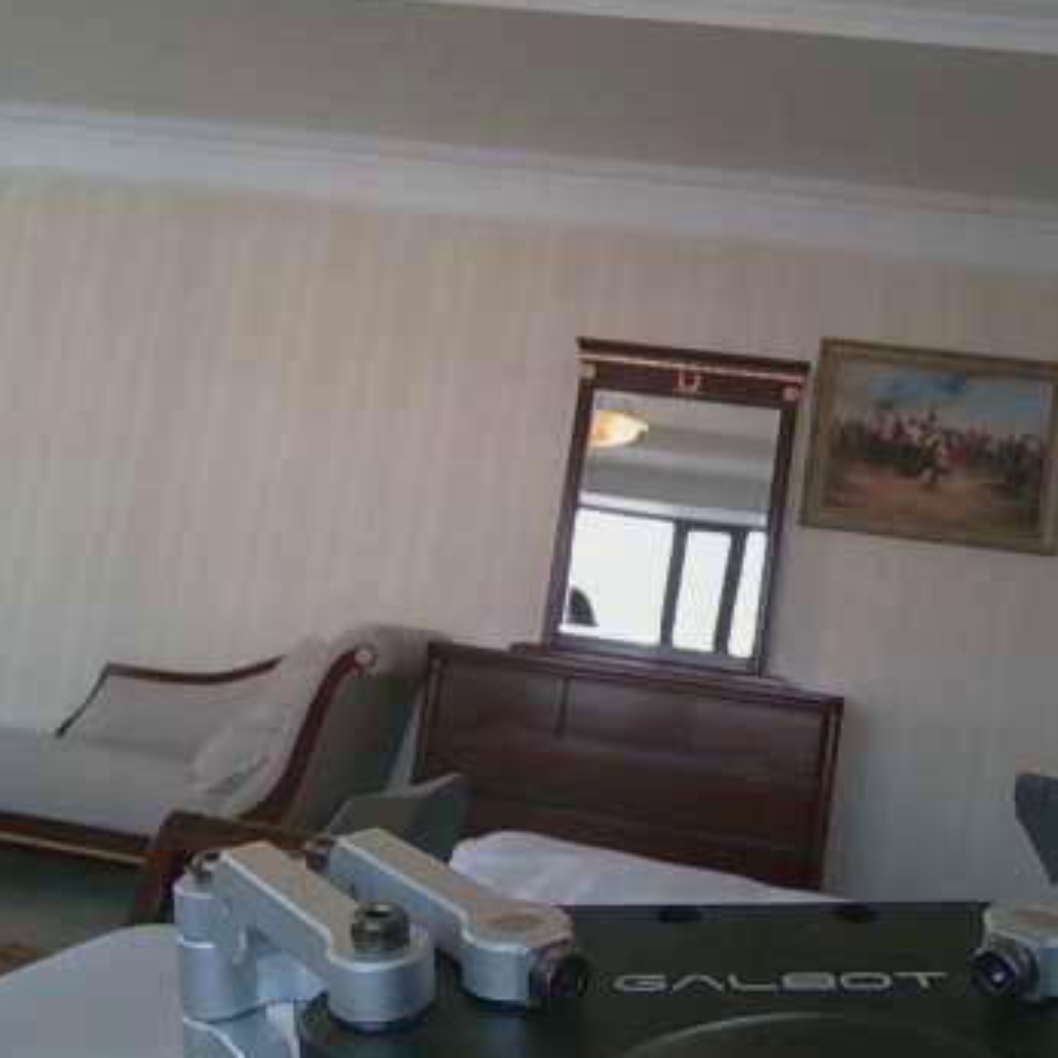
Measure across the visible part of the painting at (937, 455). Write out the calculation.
True size ≈ 59.7 cm
Edges: (928, 540), (949, 352)
Size in the image = √((949 − 928)² + (540 − 352)²) = 189 px
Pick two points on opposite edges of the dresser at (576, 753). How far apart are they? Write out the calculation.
True size ≈ 112.1 cm
Edges: (419, 732), (828, 788)
Size in the image = √((828 − 419)² + (788 − 732)²) = 413 px
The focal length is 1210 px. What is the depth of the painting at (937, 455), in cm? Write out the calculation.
Distance = focal length × true size ÷ size in the image = 1210 × 59.7 ÷ 189 = 382.2 cm
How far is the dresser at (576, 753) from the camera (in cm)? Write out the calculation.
Distance = focal length × true size ÷ size in the image = 1210 × 112.1 ÷ 413 = 328.4 cm
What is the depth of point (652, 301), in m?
3.89
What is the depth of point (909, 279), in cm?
382.8
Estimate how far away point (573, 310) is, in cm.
390.8
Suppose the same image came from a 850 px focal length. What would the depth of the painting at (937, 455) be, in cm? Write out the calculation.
Distance = focal length × true size ÷ size in the image = 850 × 59.7 ÷ 189 = 268.5 cm
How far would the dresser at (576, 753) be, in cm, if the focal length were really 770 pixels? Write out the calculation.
Distance = focal length × true size ÷ size in the image = 770 × 112.1 ÷ 413 = 209.0 cm
